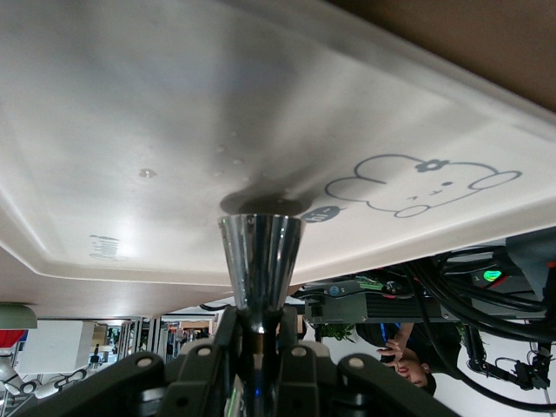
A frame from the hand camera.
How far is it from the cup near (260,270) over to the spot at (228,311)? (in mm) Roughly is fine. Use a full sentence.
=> The spot at (228,311) lies at a distance from the cup near (260,270) of about 33 mm.
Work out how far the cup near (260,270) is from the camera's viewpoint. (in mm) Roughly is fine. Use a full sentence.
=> Looking through the camera, the cup near (260,270) is about 133 mm away.
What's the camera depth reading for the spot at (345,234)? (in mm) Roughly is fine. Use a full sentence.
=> The distance between the lens and the spot at (345,234) is 202 mm.
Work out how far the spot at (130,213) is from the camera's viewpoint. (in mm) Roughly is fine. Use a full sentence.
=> Looking through the camera, the spot at (130,213) is about 162 mm away.
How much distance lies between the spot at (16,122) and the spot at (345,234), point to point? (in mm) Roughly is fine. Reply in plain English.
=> Straight-line distance, the spot at (16,122) to the spot at (345,234): 162 mm.
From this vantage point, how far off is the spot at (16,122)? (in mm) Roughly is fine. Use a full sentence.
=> From the viewpoint of this photo, the spot at (16,122) is 89 mm away.
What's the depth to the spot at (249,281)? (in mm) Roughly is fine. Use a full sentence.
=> Relative to the camera, the spot at (249,281) sits at a depth of 135 mm.
